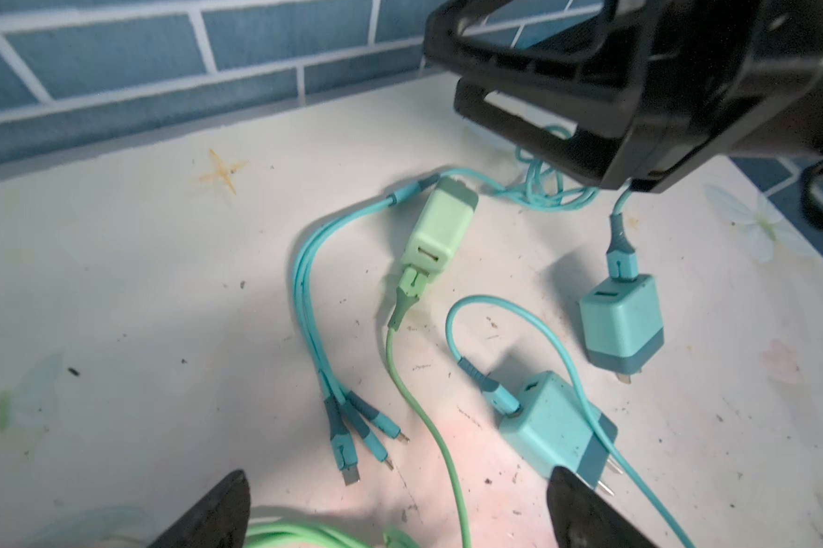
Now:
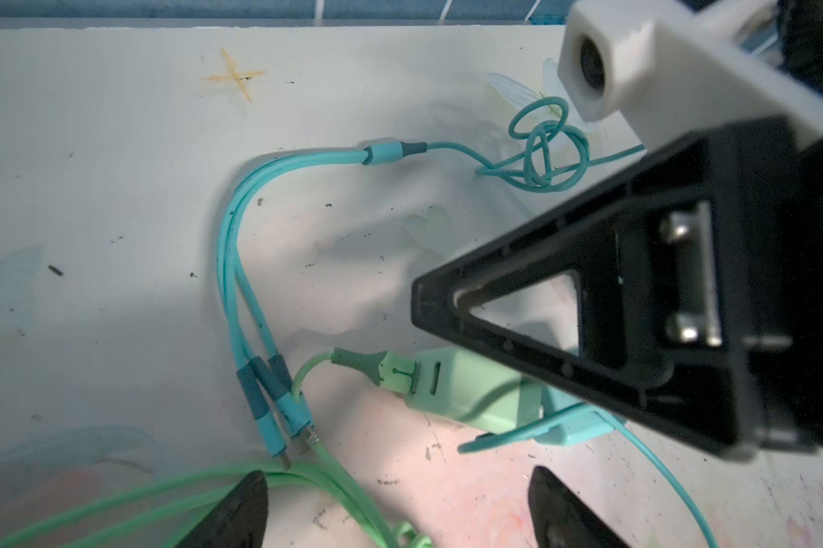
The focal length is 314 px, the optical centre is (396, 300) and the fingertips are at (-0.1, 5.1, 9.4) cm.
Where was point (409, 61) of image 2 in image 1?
[386, 122]
